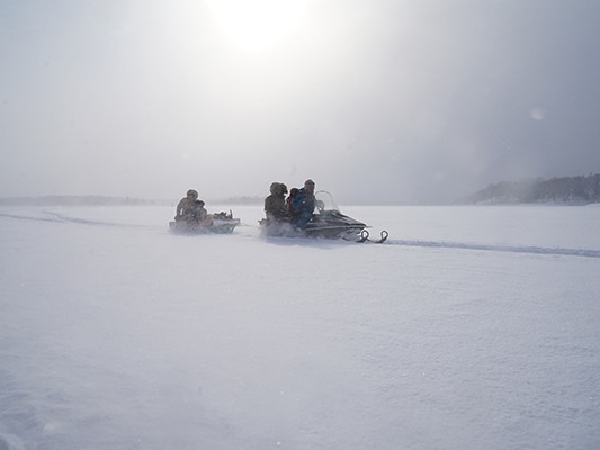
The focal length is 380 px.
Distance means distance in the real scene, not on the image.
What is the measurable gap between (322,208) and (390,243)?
2677 millimetres

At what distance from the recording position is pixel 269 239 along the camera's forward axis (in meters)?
12.2

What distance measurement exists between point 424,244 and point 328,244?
2.66 m

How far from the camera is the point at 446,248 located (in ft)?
32.5

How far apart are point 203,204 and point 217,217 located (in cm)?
91

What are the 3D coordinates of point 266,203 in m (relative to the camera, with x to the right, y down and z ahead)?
(-1.14, -0.74, 12.84)

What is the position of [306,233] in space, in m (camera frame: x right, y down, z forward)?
(0.21, 0.27, 12.28)

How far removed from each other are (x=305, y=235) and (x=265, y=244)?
7.27ft

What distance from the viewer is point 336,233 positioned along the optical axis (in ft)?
39.3

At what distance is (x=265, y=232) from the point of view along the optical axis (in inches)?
518

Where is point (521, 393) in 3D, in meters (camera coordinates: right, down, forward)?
(1.28, 0.97, 2.24)

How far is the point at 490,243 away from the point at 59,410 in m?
11.1

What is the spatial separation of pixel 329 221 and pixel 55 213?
97.9 feet

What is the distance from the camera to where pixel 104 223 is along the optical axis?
19.3 m

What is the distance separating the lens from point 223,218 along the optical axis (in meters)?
14.3

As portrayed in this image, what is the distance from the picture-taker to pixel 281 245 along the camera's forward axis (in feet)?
33.3

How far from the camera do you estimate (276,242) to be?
11.1 meters

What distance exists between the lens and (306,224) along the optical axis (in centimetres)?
1216
